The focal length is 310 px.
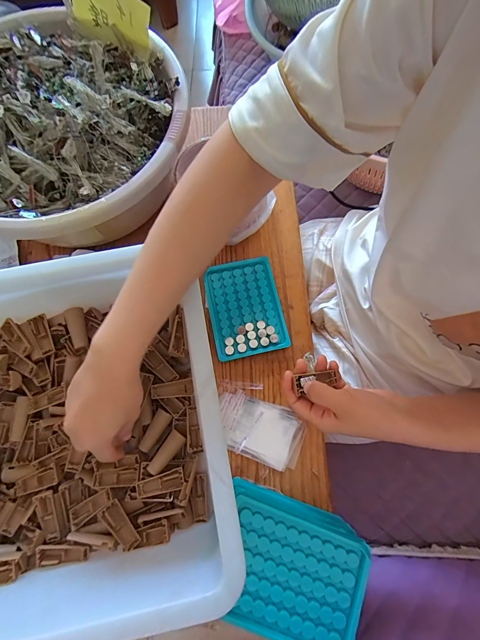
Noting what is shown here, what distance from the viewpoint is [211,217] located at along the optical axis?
254mm

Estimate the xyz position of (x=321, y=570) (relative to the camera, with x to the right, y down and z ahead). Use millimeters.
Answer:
(75, 227, 291)

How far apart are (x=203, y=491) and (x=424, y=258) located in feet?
1.121

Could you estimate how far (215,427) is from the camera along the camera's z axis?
28.6 centimetres

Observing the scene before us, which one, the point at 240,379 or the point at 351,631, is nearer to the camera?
the point at 351,631

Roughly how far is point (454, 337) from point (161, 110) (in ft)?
1.308

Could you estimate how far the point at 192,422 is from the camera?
37.7 centimetres

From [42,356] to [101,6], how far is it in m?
0.442

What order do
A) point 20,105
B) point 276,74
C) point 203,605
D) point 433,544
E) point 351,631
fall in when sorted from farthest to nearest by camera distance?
point 433,544 > point 20,105 > point 351,631 > point 203,605 > point 276,74

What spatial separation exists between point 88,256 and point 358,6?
296mm

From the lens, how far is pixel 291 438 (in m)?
0.386

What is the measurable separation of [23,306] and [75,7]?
0.390 metres

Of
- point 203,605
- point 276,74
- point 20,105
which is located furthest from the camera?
point 20,105

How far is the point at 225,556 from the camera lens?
0.817 feet

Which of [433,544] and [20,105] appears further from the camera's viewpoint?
[433,544]

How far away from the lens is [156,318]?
0.275m

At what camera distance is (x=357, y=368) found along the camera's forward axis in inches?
16.47

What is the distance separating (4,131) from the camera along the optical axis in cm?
36.0

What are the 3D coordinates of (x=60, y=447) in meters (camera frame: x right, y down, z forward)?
(-0.201, 0.143, 0.360)

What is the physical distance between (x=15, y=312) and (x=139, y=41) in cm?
37.6

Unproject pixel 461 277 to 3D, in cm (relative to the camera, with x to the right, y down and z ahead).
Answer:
(18.7, -3.6, 25.8)

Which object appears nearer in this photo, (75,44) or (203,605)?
(203,605)

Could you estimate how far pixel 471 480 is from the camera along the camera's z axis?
1.439 feet
